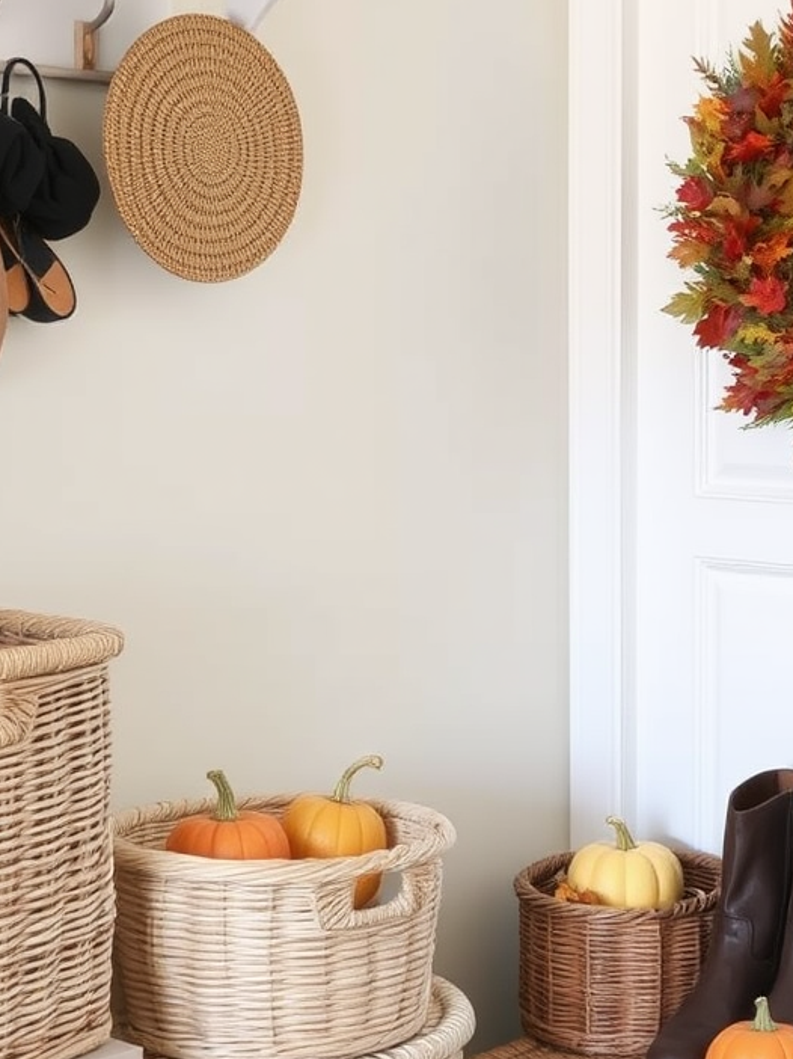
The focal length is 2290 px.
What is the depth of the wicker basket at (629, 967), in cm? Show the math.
Edge pixels: (565, 854), (565, 1052)
Actual span ≈ 22.6 cm
Span in the image = 1052 − 854 = 198 px
Depth = focal length × actual span ÷ span in the image = 2290 × 22.6 ÷ 198 = 261.4 cm
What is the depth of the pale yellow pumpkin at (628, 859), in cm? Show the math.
Edge pixels: (559, 887), (684, 886)
Actual span ≈ 14.6 cm
Span in the image = √((684 − 559)² + (887 − 886)²) = 125 px
Depth = focal length × actual span ÷ span in the image = 2290 × 14.6 ÷ 125 = 267.5 cm
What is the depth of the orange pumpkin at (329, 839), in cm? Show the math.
Edge pixels: (363, 757), (363, 909)
Actual span ≈ 14.8 cm
Span in the image = 909 − 757 = 152 px
Depth = focal length × actual span ÷ span in the image = 2290 × 14.8 ÷ 152 = 223.0 cm
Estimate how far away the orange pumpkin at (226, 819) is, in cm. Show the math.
Edge pixels: (165, 842), (290, 842)
Actual span ≈ 12.0 cm
Span in the image = 290 − 165 = 125 px
Depth = focal length × actual span ÷ span in the image = 2290 × 12.0 ÷ 125 = 219.8 cm
